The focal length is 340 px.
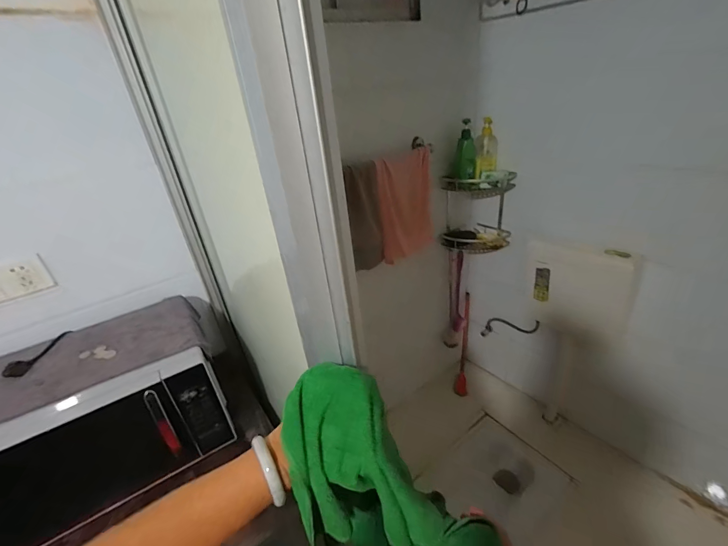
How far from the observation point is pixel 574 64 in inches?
45.37

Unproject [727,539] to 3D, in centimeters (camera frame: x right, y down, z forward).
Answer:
(114.8, 84.2, 108.9)

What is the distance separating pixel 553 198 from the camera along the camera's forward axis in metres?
1.34

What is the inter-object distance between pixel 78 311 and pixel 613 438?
190.4 centimetres

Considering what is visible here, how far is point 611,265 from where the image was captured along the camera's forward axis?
3.973 ft

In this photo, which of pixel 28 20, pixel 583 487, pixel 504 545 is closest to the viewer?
pixel 504 545

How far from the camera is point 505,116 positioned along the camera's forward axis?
1.35 meters

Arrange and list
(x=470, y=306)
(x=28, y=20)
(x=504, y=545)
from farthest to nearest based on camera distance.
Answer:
(x=470, y=306) → (x=28, y=20) → (x=504, y=545)

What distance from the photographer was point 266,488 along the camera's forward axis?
1.170 ft

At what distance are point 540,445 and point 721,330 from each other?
2.768 ft

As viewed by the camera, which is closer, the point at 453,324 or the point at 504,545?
the point at 504,545

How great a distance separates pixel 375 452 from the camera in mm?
343

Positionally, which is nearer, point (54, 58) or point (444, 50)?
point (54, 58)

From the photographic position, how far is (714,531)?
1.11 m

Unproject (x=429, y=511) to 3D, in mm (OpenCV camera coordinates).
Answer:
(72, 259, 375)

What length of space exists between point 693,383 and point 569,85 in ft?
4.08

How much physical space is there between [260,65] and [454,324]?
1.70m

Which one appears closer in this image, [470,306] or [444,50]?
[444,50]

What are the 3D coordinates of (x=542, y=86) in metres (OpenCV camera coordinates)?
(0.639, -0.671, 1.236)

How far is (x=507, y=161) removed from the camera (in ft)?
4.63

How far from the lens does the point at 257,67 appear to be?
26.0 centimetres

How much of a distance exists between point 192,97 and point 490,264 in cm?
135.3

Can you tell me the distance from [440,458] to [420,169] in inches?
55.07
